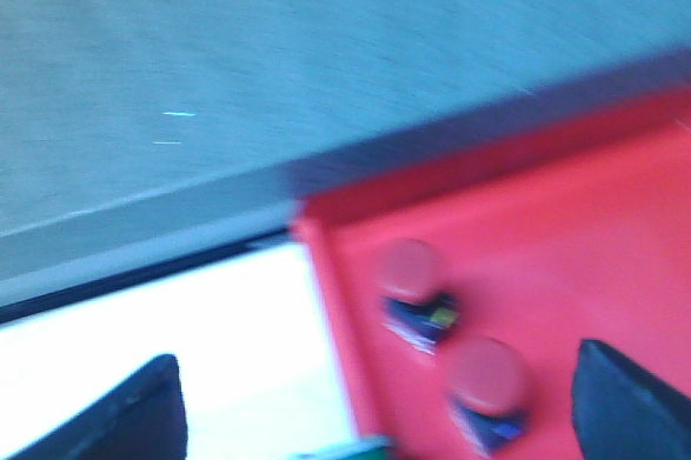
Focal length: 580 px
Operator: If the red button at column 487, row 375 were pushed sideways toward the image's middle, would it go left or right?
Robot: Left.
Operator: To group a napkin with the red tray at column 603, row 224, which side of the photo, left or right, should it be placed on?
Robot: Right.
